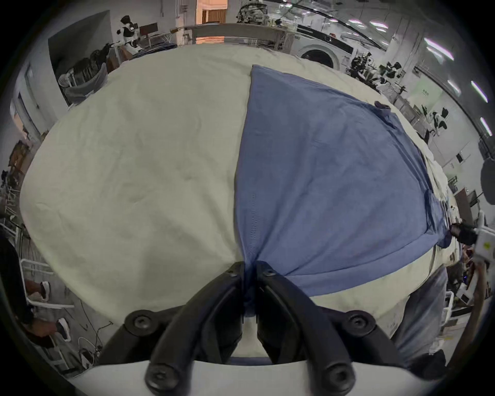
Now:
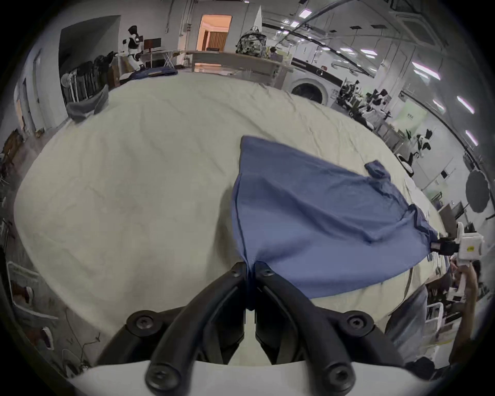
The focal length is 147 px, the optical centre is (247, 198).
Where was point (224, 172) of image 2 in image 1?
[229, 110]
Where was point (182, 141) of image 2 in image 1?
[182, 90]
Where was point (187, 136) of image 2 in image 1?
[188, 86]
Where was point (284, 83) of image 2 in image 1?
[291, 50]
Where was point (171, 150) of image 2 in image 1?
[170, 99]
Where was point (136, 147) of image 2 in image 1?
[134, 103]
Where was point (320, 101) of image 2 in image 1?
[331, 67]
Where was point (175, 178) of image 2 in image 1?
[173, 120]
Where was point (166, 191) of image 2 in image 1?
[162, 132]
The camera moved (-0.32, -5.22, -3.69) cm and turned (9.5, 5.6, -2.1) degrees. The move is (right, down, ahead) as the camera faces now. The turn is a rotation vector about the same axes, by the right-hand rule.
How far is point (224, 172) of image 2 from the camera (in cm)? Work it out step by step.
In image 1: (229, 110)
Lens distortion: too large to triangulate
Depth by eye ≈ 23.9 cm
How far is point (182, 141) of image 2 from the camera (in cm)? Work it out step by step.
In image 1: (182, 90)
Lens distortion: too large to triangulate
Depth by eye ≈ 25.6 cm
